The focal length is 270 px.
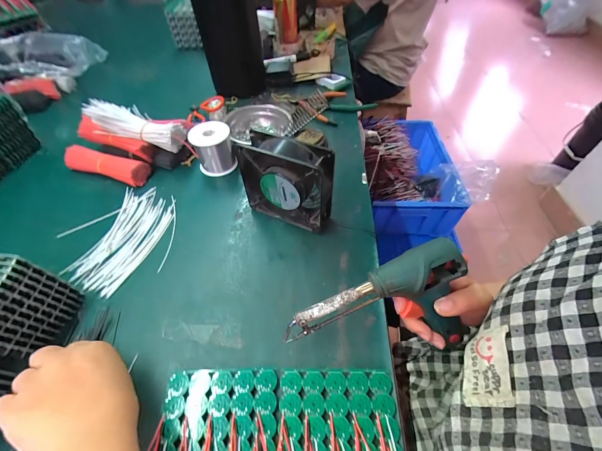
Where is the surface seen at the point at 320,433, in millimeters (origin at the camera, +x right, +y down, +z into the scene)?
(17, 186, 245)

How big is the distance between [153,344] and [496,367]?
325mm

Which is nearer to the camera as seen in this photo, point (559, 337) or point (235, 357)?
point (559, 337)

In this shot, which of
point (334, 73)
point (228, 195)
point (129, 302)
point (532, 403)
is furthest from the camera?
point (334, 73)

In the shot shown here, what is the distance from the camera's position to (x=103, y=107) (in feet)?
1.479

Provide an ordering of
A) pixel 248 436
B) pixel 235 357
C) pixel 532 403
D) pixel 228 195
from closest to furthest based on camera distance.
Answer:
pixel 532 403
pixel 248 436
pixel 235 357
pixel 228 195

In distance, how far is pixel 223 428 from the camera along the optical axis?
0.249m

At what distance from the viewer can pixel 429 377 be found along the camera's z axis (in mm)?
330

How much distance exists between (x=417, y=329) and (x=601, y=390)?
0.156 m

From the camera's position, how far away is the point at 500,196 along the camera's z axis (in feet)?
5.267

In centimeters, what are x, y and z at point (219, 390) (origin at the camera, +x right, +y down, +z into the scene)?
(-8.0, 16.1, 26.7)

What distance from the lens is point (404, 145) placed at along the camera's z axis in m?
1.042

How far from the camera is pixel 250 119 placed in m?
0.563

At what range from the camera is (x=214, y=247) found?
0.384 meters

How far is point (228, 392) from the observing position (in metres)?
0.266

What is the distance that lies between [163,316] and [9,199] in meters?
0.386

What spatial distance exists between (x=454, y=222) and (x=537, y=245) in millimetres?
1027

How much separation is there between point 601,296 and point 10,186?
772 millimetres

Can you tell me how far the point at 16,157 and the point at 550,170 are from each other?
2.180 metres

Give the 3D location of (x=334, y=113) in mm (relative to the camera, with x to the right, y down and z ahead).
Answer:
(70, -237, 581)

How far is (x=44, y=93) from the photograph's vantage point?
2.165ft

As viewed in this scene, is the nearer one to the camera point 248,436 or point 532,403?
point 532,403

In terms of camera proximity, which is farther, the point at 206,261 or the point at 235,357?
the point at 206,261
